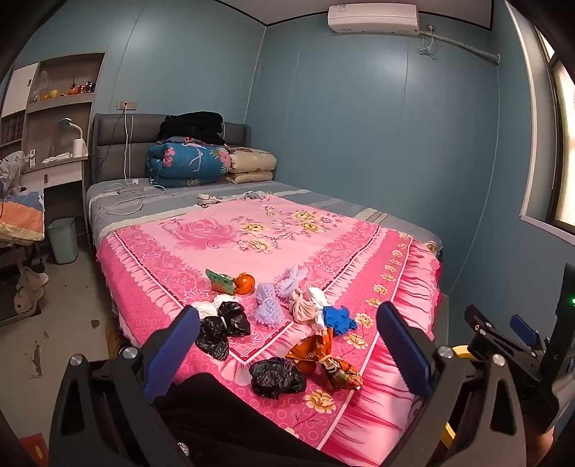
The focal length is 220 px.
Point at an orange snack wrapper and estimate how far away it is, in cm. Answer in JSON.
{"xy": [323, 363], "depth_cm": 30.6}
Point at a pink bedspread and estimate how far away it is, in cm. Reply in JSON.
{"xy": [223, 237], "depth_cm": 82.7}
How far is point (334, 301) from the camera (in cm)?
56.4
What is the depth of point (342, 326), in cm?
42.8
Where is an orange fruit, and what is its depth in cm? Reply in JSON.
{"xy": [246, 283], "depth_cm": 52.9}
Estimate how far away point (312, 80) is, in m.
1.828
